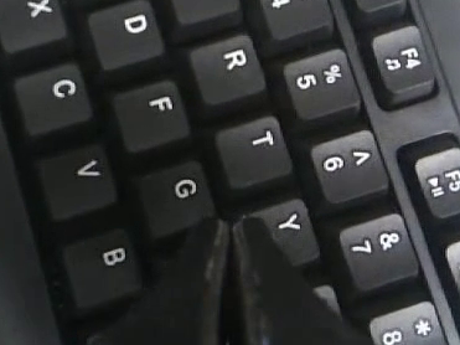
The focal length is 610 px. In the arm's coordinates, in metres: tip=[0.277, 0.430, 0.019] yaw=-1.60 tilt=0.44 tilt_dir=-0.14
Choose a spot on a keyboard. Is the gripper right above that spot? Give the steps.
Keyboard: at (94, 52)
Where the gripper would land: (226, 286)
Offset right in the image ≈ -0.029 m
Offset up in the image ≈ 0.049 m
Image right, in the arm's axes = (cos(yaw), sin(yaw)) = (cos(-1.60), sin(-1.60)) = (-0.029, -1.000)
Image up, in the arm's axes = (-sin(yaw), cos(yaw)) = (1.000, -0.029)
Move = offset right × image right + offset up × image up = -0.029 × (-0.029, -1.000) + 0.049 × (1.000, -0.029) = (0.050, 0.028) m
Target = tip + move = (0.277, 0.430) + (0.050, 0.028) = (0.327, 0.458) m
Length of the move = √(0.050² + 0.028²) = 0.057 m
Lined up (within 0.02 m)? 0.057 ≥ 0.02, so no
